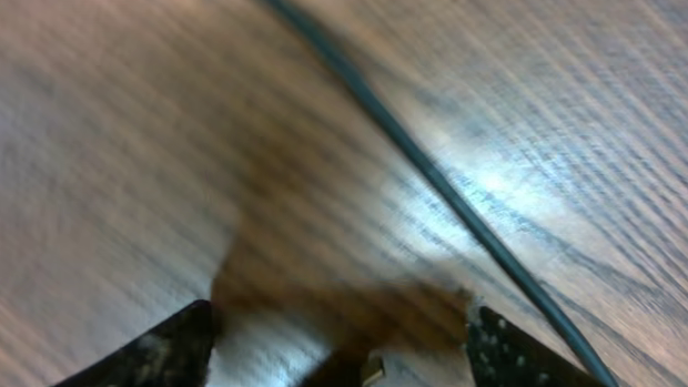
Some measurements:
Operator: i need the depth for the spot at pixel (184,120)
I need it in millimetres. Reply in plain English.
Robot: In this image, the depth of the spot at pixel (184,120) is roughly 92 millimetres.
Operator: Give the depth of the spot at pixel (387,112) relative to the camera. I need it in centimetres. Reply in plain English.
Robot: The estimated depth of the spot at pixel (387,112) from the camera is 9.1 centimetres.
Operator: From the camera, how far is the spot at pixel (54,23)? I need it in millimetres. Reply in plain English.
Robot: The spot at pixel (54,23) appears at a camera distance of 91 millimetres.
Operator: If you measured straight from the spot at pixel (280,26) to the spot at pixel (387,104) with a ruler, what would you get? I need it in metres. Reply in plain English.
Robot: The estimated distance from the spot at pixel (387,104) to the spot at pixel (280,26) is 0.033 metres.
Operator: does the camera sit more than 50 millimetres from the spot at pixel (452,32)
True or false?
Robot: True
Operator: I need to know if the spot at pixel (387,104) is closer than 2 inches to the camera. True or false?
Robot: False
